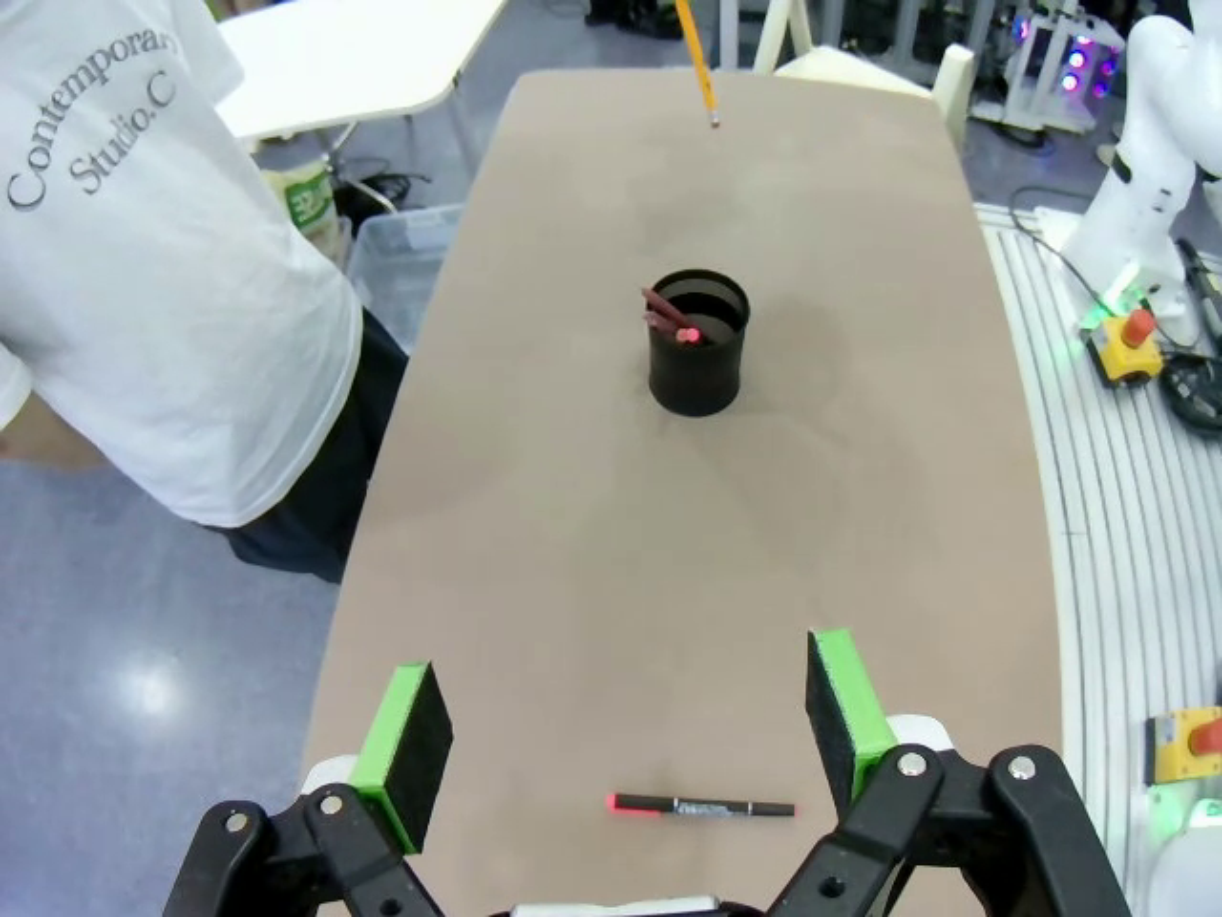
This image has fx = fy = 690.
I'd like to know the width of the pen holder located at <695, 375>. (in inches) 2.9 in
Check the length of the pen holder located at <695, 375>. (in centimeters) 12.5 cm
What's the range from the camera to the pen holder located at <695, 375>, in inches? 21.5 in
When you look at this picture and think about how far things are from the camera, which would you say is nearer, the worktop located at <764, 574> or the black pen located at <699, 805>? the black pen
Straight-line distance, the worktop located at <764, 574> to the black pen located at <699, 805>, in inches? 7.3 in
